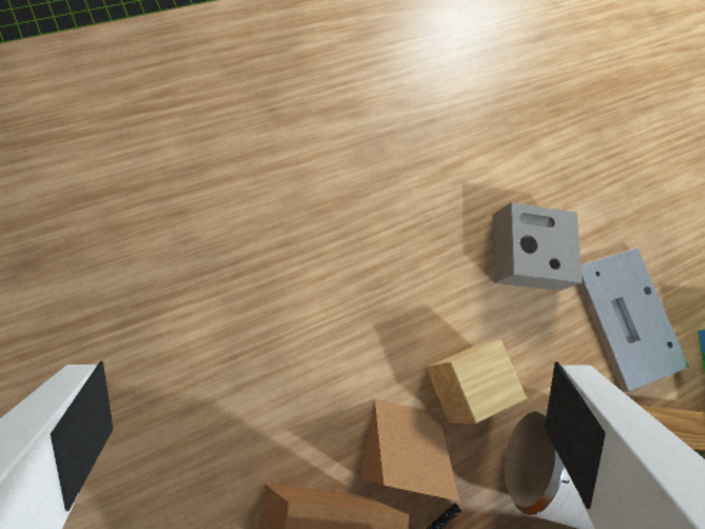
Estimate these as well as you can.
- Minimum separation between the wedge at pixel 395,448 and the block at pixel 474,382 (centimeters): 0.4
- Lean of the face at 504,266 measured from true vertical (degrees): 0
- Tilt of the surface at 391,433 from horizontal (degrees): 44
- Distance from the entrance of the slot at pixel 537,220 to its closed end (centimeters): 0.4
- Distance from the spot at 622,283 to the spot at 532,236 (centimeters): 10.6
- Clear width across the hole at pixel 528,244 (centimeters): 1.6
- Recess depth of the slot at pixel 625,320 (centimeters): 0.7
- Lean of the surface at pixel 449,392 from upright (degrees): 0
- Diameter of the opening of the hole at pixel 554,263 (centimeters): 1.0
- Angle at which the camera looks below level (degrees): 69
